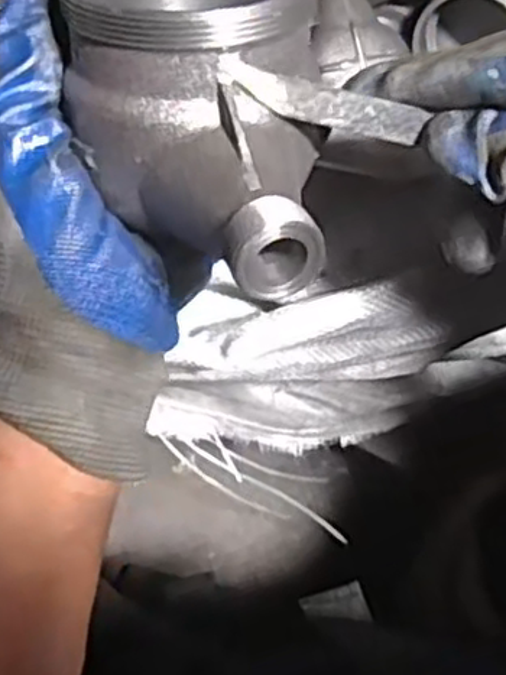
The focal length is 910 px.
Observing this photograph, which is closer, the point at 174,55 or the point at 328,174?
the point at 174,55

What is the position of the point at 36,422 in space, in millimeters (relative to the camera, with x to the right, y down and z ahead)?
(-65, 25, 276)

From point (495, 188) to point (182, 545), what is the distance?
1.961 ft

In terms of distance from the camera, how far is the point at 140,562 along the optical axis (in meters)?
0.797

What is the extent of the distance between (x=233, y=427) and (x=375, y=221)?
28.0 centimetres

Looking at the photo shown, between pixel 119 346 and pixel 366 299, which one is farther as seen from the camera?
pixel 366 299

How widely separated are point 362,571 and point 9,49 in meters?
0.542

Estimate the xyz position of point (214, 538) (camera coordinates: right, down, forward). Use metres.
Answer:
(-0.033, 0.172, 0.805)

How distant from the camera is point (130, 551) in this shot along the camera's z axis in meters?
0.798

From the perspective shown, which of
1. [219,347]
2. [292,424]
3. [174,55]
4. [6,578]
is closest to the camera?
[174,55]

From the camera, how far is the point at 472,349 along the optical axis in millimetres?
543

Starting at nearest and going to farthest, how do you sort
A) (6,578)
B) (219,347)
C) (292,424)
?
(6,578)
(219,347)
(292,424)

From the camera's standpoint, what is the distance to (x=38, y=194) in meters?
0.273

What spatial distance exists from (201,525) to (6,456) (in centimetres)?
54.2

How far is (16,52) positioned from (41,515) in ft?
0.469

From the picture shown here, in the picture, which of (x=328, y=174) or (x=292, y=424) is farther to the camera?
(x=292, y=424)

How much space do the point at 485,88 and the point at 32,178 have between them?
0.135 m

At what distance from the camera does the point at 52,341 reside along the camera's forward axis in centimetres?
27.8

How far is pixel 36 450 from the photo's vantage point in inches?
11.10

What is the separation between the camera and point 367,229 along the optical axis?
0.394 metres

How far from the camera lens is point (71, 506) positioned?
0.956 ft

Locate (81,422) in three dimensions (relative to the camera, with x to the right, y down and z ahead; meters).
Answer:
(-0.052, 0.026, 0.282)

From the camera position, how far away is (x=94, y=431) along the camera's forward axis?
285mm
